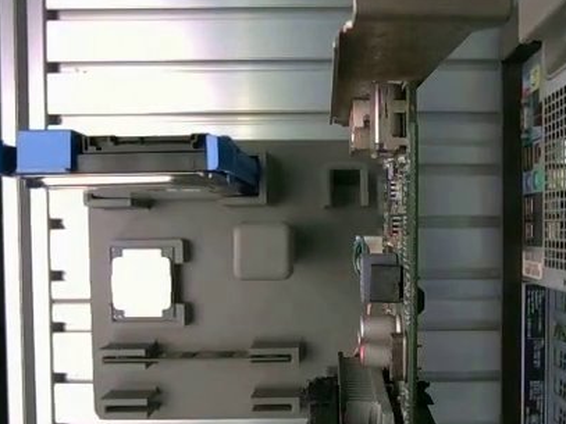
camera depth of the point at 35,298 = 44 centimeters
camera depth of the point at 185,285 = 42 centimeters
distant one of the point at 156,175, the point at 360,50 = the point at 156,175
the point at 185,285 distance from the point at 452,2 = 36 centimeters
